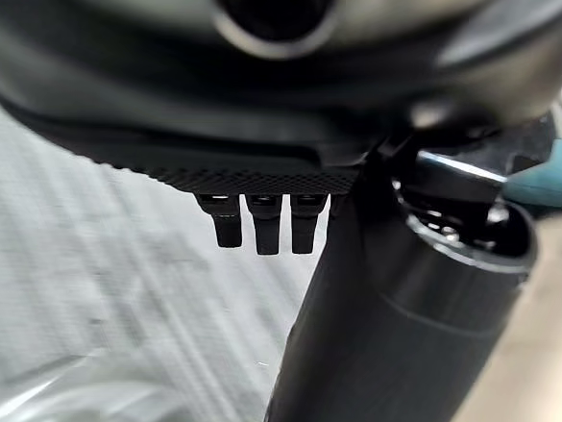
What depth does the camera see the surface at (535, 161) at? 5.8 cm.
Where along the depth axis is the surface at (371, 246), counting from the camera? 6.4 cm.
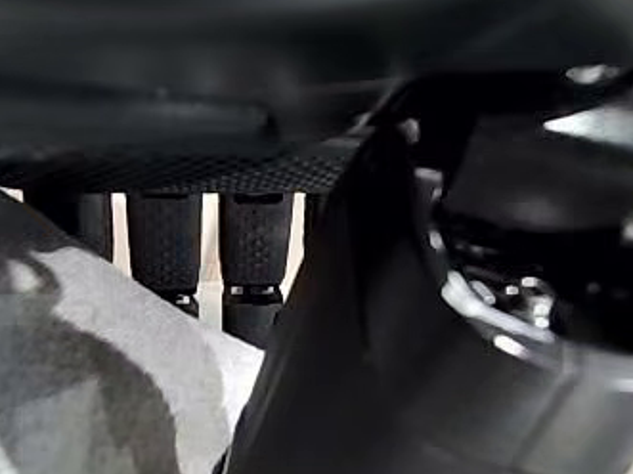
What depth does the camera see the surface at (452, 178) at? 6.7 cm.
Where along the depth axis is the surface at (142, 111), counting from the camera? 6.2 cm.
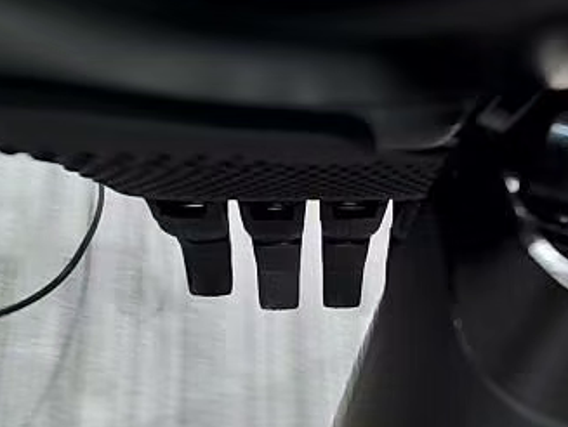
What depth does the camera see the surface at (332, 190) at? 8.5 cm.
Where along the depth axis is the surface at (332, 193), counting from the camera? 8.7 cm.
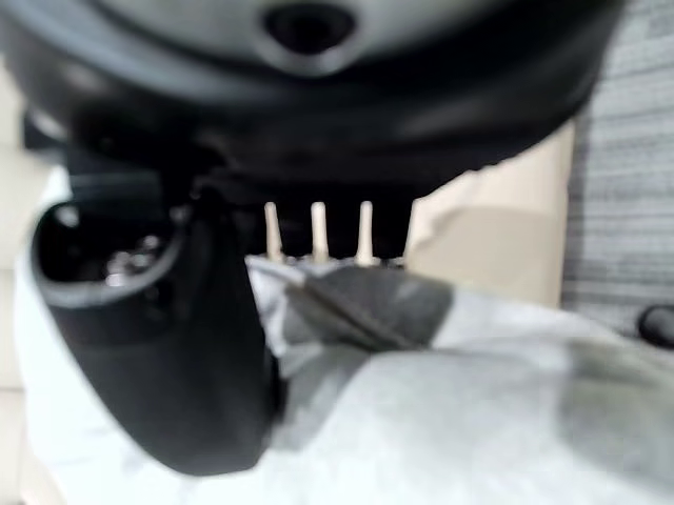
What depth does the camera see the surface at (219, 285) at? 7.1 cm.
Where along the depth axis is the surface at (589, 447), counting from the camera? 8.0 cm.
